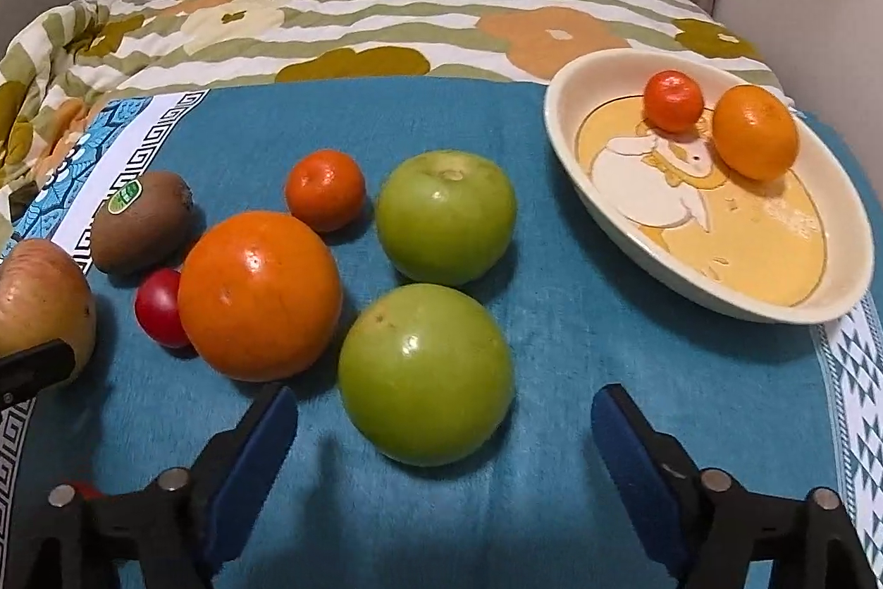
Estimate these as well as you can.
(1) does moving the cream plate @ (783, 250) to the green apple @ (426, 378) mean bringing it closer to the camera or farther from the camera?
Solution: closer
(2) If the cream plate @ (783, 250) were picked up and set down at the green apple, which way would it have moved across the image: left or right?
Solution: left
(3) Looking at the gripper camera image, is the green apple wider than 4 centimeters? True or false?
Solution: true
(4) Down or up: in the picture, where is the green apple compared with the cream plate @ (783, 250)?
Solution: down
